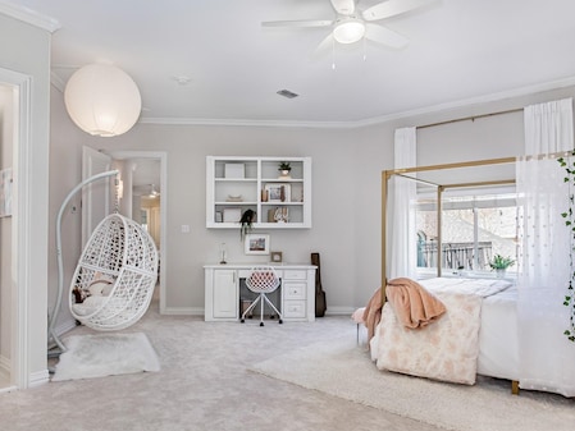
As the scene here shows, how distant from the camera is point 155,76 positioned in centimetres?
411

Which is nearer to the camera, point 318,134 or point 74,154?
point 74,154

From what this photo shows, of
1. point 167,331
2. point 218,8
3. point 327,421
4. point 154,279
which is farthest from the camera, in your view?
point 167,331

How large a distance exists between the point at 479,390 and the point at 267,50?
3.11 meters

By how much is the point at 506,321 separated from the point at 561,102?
266 centimetres

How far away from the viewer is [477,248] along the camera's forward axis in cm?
518

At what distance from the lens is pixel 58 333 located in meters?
4.15

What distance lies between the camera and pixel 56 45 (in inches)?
132

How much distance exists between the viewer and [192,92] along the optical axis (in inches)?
182

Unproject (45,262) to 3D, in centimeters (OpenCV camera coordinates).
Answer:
(-177, 35, 286)

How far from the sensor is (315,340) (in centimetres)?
429

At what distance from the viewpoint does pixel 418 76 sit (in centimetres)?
435

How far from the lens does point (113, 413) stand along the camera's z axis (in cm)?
239

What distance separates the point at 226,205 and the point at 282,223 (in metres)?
0.82

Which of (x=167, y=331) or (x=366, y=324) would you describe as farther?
(x=167, y=331)

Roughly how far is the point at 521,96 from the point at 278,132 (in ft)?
9.36

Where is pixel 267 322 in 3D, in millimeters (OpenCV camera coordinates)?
(-266, 1334, 5096)

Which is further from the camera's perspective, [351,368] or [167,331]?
[167,331]

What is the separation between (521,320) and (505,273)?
2.08 metres

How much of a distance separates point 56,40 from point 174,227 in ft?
9.22

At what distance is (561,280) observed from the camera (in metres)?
2.88

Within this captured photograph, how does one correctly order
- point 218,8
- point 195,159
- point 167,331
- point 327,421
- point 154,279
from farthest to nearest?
1. point 195,159
2. point 167,331
3. point 154,279
4. point 218,8
5. point 327,421

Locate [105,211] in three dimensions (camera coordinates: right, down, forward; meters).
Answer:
(-2.31, -0.05, 5.08)
